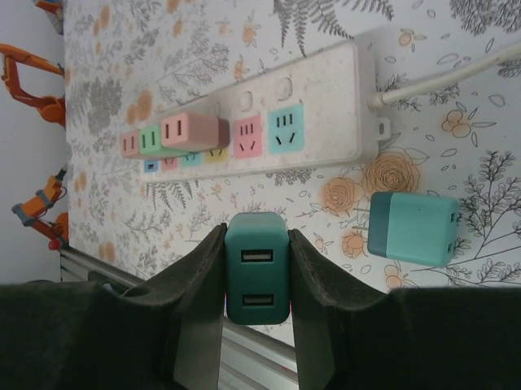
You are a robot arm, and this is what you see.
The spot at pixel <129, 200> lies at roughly 49.7 cm from the camera.
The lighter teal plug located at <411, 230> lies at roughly 18.5 cm from the camera.
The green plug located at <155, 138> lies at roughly 28.7 cm from the camera.
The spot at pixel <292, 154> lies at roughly 23.9 cm from the camera.
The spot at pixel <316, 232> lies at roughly 26.3 cm from the camera.
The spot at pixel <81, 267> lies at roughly 66.3 cm from the camera.
